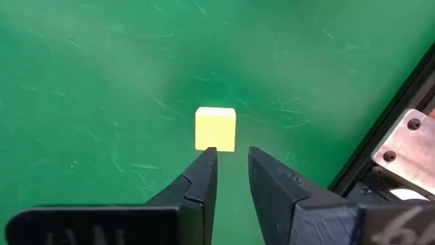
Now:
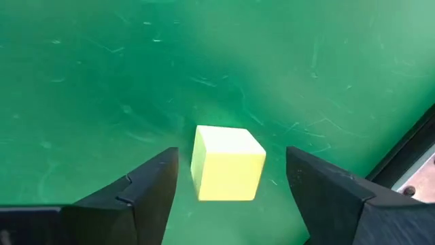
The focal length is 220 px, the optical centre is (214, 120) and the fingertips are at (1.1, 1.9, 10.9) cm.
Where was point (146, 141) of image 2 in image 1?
[170, 119]
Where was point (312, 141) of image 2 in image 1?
[291, 116]
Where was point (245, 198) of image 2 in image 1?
[228, 150]
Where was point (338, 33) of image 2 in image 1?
[290, 34]
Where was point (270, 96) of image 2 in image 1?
[247, 84]
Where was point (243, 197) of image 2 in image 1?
[227, 149]
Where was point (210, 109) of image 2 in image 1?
[207, 96]
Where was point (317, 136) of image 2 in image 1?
[294, 112]
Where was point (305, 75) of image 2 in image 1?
[271, 66]
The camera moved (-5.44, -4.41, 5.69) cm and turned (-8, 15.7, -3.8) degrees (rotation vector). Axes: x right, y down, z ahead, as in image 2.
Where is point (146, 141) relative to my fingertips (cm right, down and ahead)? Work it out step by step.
Same point in image 1: (170, 119)
Lens distortion: small
With the camera's turn undone = (170, 119) rotated by (8, -15.7, 3.8) degrees = (102, 81)
Disparity in y = 81 - 141 = -60 px
Pixels from centre = 81 - 120 = -39 px
Depth = (focal length * move down - pixels from centre * move ahead) / disparity = (220 * (-4.41) - (-39) * 5.69) / (-60) = (-970.2 - (-221.91)) / (-60) = -748.29 / (-60) = 12.5 cm
Right of the camera = (x - centre x) * depth / focal length = (146 - 214) * 12.5 / 220 = -3.9 cm
Down from the camera = (y - centre y) * depth / focal length = (141 - 120) * 12.5 / 220 = 1.2 cm
From the fingertips = (right, down, depth) - fingertips = (-3.9, 1.2, 12.5) - (1.1, 1.9, 10.9) = (-5.0, -0.7, 1.6) cm
If I closed now, would that point be between the fingertips? no
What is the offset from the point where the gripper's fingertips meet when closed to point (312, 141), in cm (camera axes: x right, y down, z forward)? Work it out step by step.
Same point in image 1: (291, 116)
Lens distortion: small
With the camera's turn undone = (291, 116) rotated by (8, -15.7, 3.8) degrees = (229, 89)
Disparity in x = 229 - 312 = -83 px
Pixels from centre = 229 - 214 = 15 px
Depth = (focal length * move right - pixels from centre * move ahead) / disparity = (220 * (-5.44) - 15 * 5.69) / (-83) = (-1196.8 - 85.35) / (-83) = -1282.15 / (-83) = 15.4 cm
Right of the camera = (x - centre x) * depth / focal length = (312 - 214) * 15.4 / 220 = 6.9 cm
Down from the camera = (y - centre y) * depth / focal length = (141 - 120) * 15.4 / 220 = 1.5 cm
From the fingertips = (right, down, depth) - fingertips = (6.9, 1.5, 15.4) - (1.1, 1.9, 10.9) = (5.8, -0.4, 4.5) cm
If I closed now, would that point be between the fingertips? no
